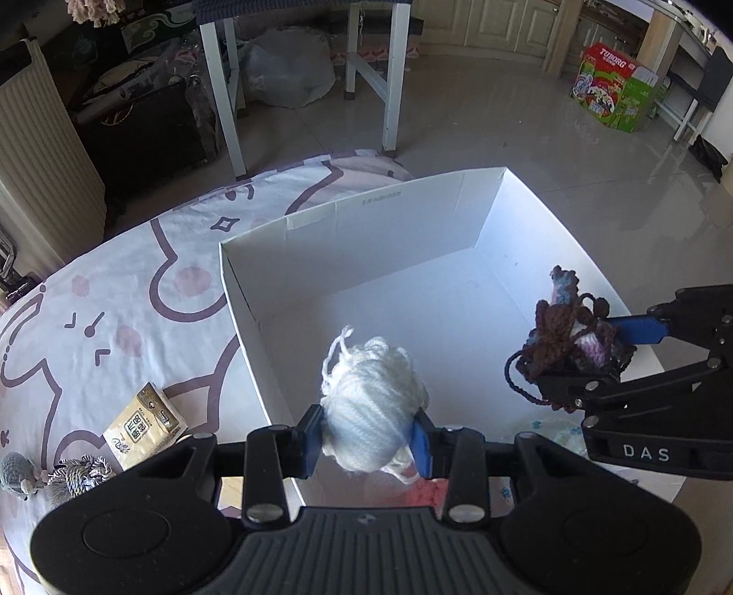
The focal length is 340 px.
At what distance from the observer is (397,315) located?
0.324 metres

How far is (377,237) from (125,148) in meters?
0.669

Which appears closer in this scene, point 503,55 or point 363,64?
point 363,64

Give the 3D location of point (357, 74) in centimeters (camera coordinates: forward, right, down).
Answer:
(81.7, -2.6, -78.9)

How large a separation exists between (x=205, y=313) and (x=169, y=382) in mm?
79

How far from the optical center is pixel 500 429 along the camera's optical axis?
0.911 ft

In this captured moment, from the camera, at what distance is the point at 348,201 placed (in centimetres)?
23.8

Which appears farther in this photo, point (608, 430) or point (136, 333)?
point (136, 333)

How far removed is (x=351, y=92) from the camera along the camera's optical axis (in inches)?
32.61

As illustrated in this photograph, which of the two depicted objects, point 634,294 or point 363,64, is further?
point 363,64

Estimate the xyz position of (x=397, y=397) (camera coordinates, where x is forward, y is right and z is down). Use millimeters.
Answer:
(125, 12, 23)

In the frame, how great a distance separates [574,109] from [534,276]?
1.355 meters

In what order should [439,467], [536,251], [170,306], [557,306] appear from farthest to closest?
[170,306] → [536,251] → [557,306] → [439,467]

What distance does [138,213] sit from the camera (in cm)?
61.4

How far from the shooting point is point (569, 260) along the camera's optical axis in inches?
9.73

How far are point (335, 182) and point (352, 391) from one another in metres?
0.357

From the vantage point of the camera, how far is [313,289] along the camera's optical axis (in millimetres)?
308

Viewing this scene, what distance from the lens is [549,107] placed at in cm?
97.1

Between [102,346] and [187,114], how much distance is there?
1.815 feet

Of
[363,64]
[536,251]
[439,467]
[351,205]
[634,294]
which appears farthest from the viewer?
[363,64]

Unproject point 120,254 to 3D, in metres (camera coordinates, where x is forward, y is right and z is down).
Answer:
(0.345, -0.311, -0.102)

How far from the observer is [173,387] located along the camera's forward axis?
0.282 metres

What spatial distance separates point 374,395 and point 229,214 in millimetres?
353
